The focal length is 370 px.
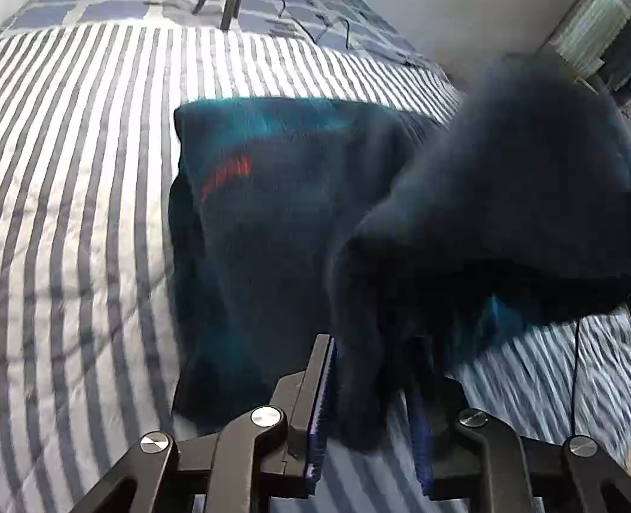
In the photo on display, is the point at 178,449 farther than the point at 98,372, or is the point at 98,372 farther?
the point at 98,372

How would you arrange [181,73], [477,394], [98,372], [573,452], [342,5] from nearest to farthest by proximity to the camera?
[573,452] → [98,372] → [477,394] → [181,73] → [342,5]

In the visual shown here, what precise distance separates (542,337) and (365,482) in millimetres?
266

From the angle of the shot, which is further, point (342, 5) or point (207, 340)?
point (342, 5)

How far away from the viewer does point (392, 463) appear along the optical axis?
21.5 centimetres

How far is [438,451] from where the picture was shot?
0.068 metres

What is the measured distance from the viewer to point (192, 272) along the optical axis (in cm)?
23.1

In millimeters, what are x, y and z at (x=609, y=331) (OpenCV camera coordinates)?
(423, 114, 407)

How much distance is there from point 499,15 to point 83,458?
2.388 metres

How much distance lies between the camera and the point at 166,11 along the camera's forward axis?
527 millimetres

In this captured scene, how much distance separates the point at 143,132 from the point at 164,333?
208mm

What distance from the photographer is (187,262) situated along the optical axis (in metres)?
0.236

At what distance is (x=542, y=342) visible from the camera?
339 millimetres

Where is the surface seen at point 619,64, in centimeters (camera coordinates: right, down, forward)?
(180.1, -119.9, 144.7)

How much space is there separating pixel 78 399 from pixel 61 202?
0.151m

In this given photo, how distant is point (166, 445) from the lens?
6.8cm

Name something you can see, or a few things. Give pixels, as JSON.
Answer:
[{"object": "dark blue fleece garment", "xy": [272, 235]}, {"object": "striped bed", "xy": [39, 247]}]

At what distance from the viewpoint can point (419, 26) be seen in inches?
64.14
